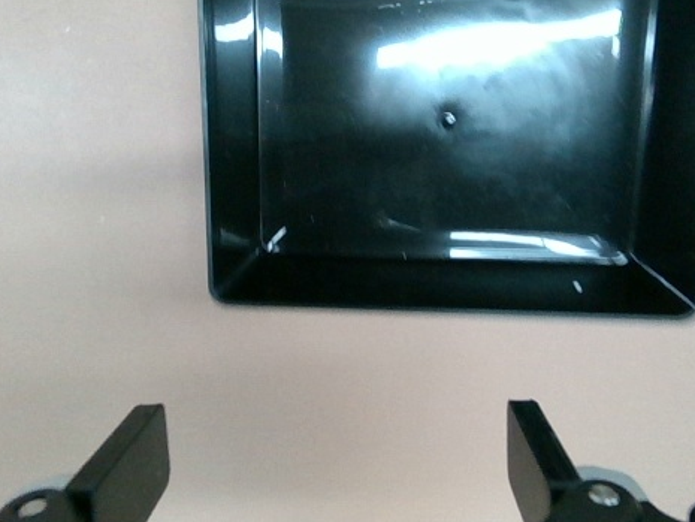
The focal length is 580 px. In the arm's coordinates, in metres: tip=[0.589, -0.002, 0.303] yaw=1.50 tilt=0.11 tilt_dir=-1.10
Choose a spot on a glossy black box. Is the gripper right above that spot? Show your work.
Glossy black box: pixel (459, 115)
Spot straight below the gripper: (394, 209)
Error right in the picture ≈ 0.052 m
Error up in the picture ≈ 0.075 m
Picture right, in the arm's axes = (cos(yaw), sin(yaw)) = (cos(1.50), sin(1.50)) = (0.071, 0.997)
Picture up, in the arm's axes = (-sin(yaw), cos(yaw)) = (-0.997, 0.071)
Move = error right * picture right + error up * picture up = 0.052 * (0.071, 0.997) + 0.075 * (-0.997, 0.071) = (-0.071, 0.057) m
Goal = tip + move = (0.589, -0.002) + (-0.071, 0.057) = (0.518, 0.055) m
Length of the move = sqrt((-0.071)^2 + 0.057^2) = 0.091 m
Lined up (within 0.02 m)? 0.091 >= 0.02, so no
